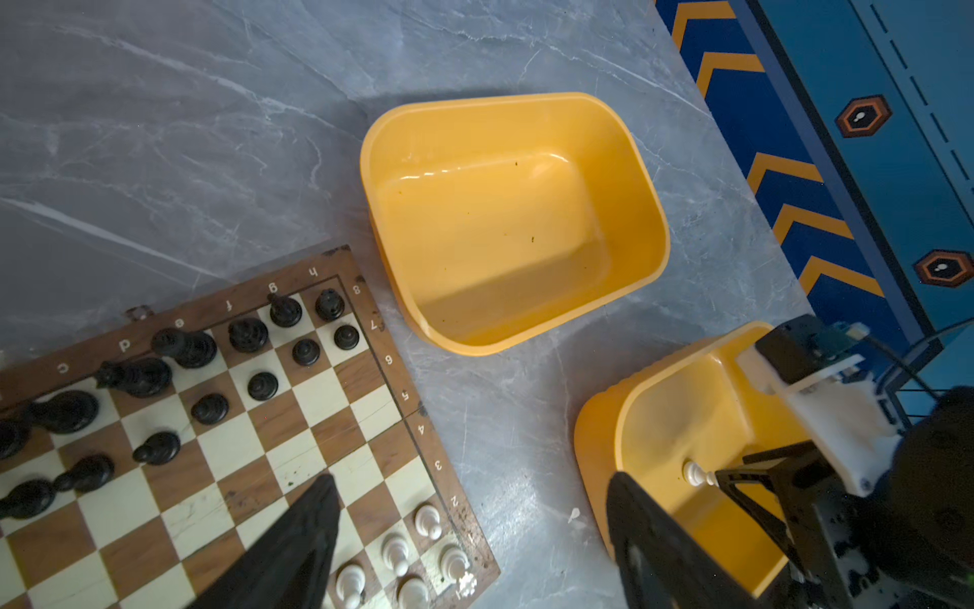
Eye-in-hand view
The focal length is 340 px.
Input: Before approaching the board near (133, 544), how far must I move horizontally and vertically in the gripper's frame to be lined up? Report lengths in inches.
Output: The alignment correction needed for the board near (133, 544) in the gripper's own frame is 6.7 in to the left and 3.7 in down.
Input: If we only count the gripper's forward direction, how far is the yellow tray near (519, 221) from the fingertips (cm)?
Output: Estimated 25.3 cm.
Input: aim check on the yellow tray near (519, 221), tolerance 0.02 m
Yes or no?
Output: no
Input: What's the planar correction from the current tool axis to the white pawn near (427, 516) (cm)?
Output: Go 2.9 cm to the left and 13.0 cm down.
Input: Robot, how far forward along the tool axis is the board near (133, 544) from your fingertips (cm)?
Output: 4.3 cm forward.
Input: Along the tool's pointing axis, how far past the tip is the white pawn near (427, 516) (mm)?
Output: I'd say 78 mm.
